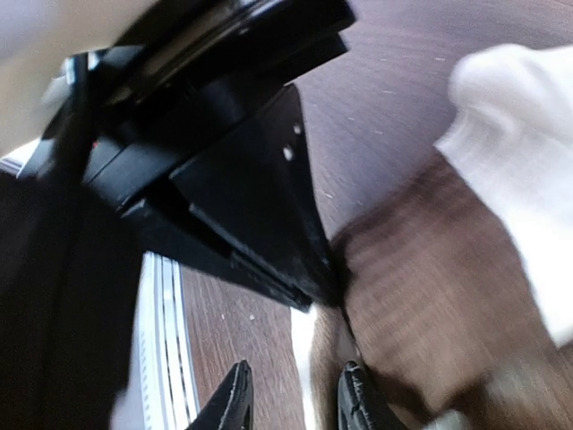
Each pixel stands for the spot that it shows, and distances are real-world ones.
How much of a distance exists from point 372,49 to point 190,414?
26.2cm

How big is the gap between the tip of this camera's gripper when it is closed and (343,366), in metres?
0.016

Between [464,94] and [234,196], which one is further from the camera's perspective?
[464,94]

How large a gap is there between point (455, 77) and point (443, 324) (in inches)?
3.59

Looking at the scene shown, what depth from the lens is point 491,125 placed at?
83mm

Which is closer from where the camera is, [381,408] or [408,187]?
[381,408]

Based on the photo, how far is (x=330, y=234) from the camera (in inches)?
5.15

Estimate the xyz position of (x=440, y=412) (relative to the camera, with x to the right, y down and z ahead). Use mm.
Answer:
(44, 59, 69)

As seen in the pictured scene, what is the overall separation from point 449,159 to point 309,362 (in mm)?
84

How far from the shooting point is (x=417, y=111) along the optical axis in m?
0.111

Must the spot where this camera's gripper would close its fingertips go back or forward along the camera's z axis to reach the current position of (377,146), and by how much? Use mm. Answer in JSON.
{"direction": "forward", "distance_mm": 32}

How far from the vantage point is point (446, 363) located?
2.89 inches

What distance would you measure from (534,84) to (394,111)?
6.2 cm

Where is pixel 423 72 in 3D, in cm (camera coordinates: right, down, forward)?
(5.8, -6.1, 11.4)

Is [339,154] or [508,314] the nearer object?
[508,314]

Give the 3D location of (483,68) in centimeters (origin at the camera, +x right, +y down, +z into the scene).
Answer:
(7.1, -5.3, 8.8)

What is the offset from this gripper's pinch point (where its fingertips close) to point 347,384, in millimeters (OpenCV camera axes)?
(15, -5, -16)

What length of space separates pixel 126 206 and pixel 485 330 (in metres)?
0.097

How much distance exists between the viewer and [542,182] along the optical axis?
2.57 inches

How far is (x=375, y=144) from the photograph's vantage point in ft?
0.411

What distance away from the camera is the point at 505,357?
0.061 m

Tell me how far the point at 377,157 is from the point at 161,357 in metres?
0.252

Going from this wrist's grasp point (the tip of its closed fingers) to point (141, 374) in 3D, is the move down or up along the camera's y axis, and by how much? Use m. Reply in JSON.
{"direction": "down", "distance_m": 0.125}

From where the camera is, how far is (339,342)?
97 millimetres

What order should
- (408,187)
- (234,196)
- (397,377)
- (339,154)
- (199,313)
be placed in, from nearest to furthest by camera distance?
1. (234,196)
2. (397,377)
3. (408,187)
4. (339,154)
5. (199,313)

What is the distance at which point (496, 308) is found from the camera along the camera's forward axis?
0.068 metres

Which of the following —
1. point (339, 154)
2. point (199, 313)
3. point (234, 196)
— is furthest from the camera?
point (199, 313)
